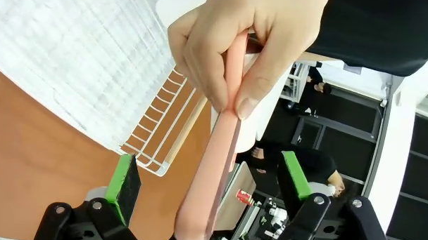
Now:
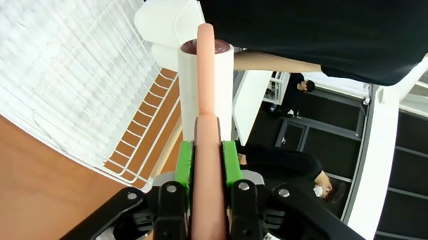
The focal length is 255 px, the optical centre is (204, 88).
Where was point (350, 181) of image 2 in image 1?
[363, 183]
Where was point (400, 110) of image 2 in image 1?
[417, 114]
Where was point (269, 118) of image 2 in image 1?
[286, 115]
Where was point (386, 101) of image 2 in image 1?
[403, 104]
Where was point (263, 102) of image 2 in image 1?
[280, 98]
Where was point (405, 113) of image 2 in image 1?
[422, 117]
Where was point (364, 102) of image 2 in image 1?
[382, 104]
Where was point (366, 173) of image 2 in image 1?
[379, 176]
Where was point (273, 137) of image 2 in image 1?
[289, 134]
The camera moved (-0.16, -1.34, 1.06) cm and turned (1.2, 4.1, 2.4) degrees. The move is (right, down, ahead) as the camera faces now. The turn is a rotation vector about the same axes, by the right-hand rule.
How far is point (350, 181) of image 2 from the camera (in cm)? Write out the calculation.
Same point in image 1: (363, 183)
Lens distortion: too large to triangulate
Depth ~ 406.5 cm
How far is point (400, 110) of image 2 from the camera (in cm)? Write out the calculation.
Same point in image 1: (417, 114)
Lens distortion: too large to triangulate
Depth ~ 405.6 cm
